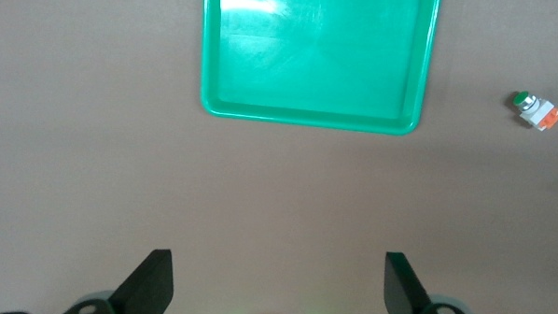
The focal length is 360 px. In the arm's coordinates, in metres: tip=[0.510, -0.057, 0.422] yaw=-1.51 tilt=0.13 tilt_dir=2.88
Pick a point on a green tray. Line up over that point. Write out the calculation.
Green tray: at (318, 35)
Spot straight below the gripper: (306, 120)
Gap right in the picture ~ 0.021 m
Gap up in the picture ~ 0.129 m
Picture right, in the arm's axes = (cos(yaw), sin(yaw)) = (cos(-1.51), sin(-1.51)) = (0.061, -0.998)
Picture up, in the arm's axes = (-sin(yaw), cos(yaw)) = (0.998, 0.061)
Move = gap right * picture right + gap up * picture up = 0.021 * (0.061, -0.998) + 0.129 * (0.998, 0.061) = (0.130, -0.013) m
Target = tip + move = (0.510, -0.057) + (0.130, -0.013) = (0.640, -0.070) m
Length of the move = sqrt(0.130**2 + (-0.013)**2) = 0.131 m
Lined up before the move (within 0.02 m)? 0.131 >= 0.02, so no
